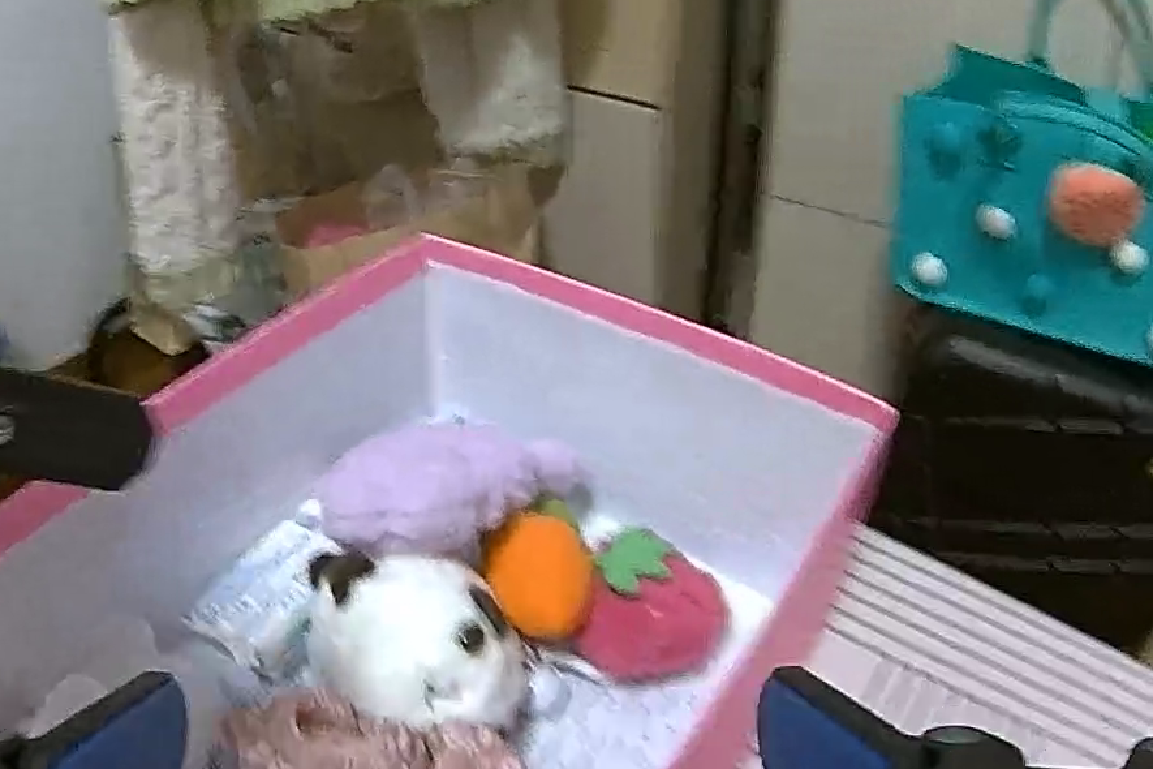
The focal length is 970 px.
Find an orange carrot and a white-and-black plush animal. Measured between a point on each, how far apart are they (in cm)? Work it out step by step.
Orange carrot: at (543, 572), depth ≈ 32.0 cm
White-and-black plush animal: at (413, 631), depth ≈ 28.7 cm
Offset across the image ≈ 4.4 cm
Depth offset = 32.0 - 28.7 = 3.3 cm
Straight-line distance = √(offset across the image² + depth offset²) = √(4.4² + 3.3²) = 5.5 cm
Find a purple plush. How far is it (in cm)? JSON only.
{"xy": [433, 481], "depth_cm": 31.3}
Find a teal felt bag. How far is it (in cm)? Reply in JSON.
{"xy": [1065, 227], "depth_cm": 65.1}
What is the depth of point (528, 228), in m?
1.203
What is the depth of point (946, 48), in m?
0.800
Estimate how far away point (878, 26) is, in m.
0.826
